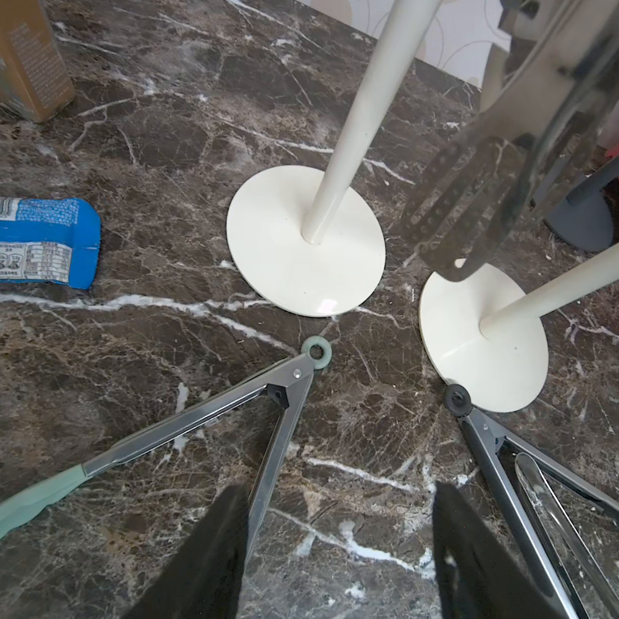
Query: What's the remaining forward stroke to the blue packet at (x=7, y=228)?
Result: Estimated 15 centimeters.
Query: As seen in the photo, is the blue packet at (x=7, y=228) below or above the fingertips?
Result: In the photo, the blue packet at (x=7, y=228) is above the fingertips.
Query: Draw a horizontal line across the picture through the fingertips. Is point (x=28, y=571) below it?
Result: Yes.
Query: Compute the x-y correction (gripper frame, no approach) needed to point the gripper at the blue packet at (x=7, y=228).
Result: It's 20 centimeters to the left and 3 centimeters up in the gripper's frame.
